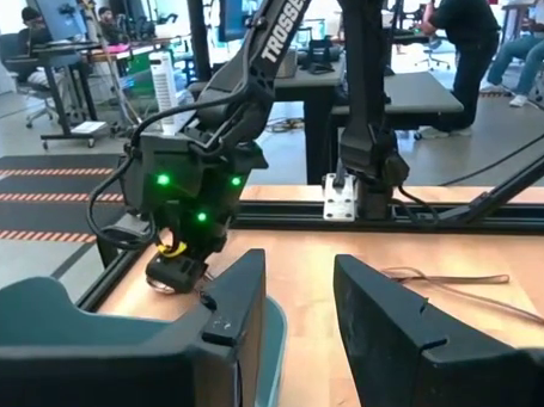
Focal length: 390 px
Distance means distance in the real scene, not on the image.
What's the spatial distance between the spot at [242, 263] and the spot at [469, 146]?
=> Approx. 3516 mm
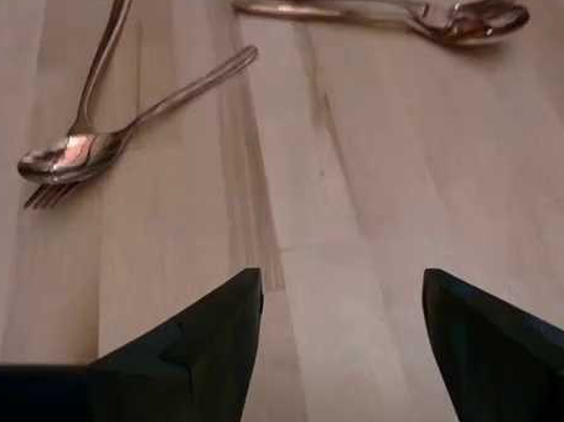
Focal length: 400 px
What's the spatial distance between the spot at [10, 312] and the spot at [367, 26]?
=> Approx. 276 mm
